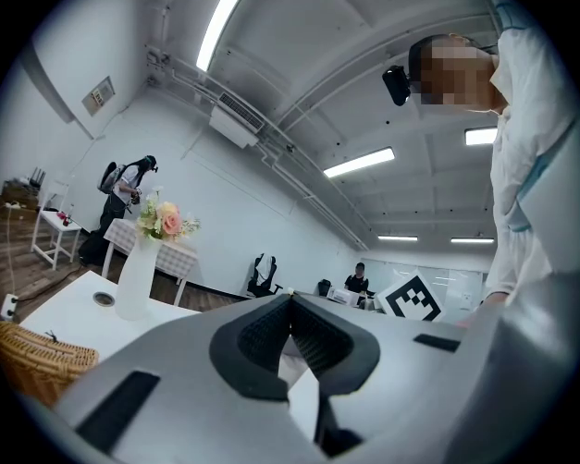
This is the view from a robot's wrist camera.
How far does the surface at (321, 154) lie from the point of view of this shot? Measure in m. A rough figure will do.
3.0 m
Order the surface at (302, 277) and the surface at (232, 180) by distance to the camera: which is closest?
the surface at (232, 180)
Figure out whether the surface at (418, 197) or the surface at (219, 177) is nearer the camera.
the surface at (219, 177)
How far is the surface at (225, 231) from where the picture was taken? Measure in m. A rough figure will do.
2.5 m
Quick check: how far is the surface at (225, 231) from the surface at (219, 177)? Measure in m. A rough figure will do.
1.1 m
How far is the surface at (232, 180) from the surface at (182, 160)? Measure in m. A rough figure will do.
1.0 m
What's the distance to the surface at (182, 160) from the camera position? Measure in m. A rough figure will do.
2.0 m
